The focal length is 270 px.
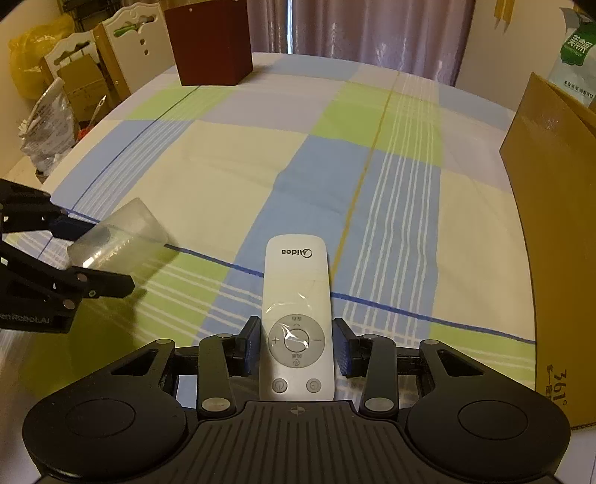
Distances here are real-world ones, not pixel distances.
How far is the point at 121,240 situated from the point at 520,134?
1.321 feet

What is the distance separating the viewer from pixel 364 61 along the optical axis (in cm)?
107.3

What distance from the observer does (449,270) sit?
0.620 ft

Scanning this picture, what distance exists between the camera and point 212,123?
11.68 inches

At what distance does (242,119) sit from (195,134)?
0.193 feet

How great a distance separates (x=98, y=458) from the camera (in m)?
0.032

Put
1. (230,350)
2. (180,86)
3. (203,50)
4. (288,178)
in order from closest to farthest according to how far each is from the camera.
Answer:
(230,350)
(288,178)
(203,50)
(180,86)

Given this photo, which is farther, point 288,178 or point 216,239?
point 288,178

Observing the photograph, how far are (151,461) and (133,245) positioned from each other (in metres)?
0.166

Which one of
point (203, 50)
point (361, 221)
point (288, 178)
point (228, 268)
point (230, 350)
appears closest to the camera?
point (230, 350)

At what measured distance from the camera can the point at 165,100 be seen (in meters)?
0.346

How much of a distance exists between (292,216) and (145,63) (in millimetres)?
1067

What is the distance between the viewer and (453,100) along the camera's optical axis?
0.353 meters

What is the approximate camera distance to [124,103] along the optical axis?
0.360m

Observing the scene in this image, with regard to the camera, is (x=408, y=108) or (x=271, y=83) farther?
(x=271, y=83)

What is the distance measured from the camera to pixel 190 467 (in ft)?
0.121

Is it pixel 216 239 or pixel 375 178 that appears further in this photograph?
pixel 375 178

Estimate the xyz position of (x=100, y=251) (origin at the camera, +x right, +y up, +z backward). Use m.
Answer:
(-0.135, 0.005, -0.157)

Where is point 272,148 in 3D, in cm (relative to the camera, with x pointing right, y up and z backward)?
(-2.5, 11.0, -26.5)

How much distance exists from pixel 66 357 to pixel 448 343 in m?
0.279

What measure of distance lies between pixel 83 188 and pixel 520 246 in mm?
468

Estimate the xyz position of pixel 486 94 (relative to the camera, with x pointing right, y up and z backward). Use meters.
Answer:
(0.621, 0.534, -0.636)

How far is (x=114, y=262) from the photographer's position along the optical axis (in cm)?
16.1
